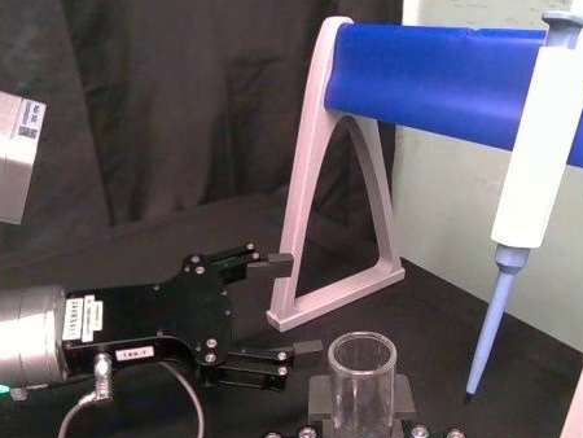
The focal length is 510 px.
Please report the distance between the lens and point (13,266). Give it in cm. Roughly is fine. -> 66 cm
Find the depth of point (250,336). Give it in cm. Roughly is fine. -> 49 cm
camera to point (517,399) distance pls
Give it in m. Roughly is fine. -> 0.40 m
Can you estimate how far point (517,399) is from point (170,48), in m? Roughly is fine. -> 0.59 m
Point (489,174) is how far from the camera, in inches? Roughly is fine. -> 33 in
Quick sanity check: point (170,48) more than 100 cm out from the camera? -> no
